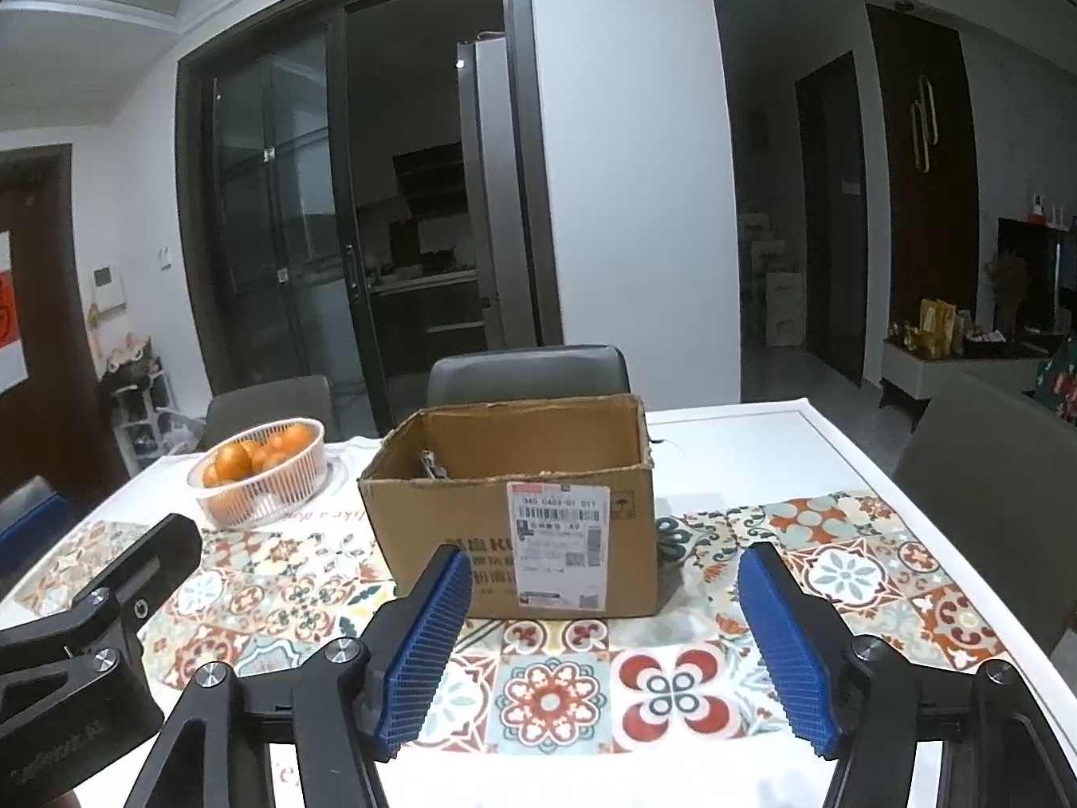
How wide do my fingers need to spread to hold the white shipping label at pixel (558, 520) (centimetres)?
7.2 centimetres
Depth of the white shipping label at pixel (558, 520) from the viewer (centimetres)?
35.1 centimetres
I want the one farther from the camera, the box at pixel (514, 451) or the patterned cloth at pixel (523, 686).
The box
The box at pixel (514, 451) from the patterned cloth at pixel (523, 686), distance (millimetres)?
232 millimetres
